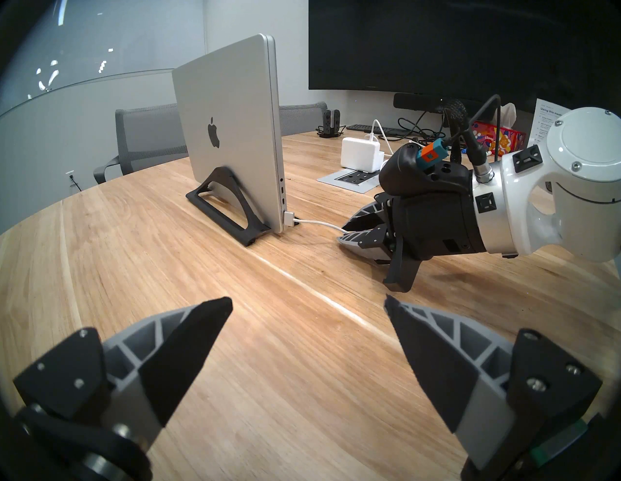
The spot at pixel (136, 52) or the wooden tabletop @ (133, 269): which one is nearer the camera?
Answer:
The wooden tabletop @ (133, 269)
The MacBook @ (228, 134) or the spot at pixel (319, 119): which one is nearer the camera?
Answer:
The MacBook @ (228, 134)
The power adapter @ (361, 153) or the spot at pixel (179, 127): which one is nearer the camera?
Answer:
The power adapter @ (361, 153)
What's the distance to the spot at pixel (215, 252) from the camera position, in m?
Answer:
0.298 m
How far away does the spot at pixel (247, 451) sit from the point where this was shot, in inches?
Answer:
4.9 in
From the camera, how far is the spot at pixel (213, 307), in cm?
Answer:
9.5 cm
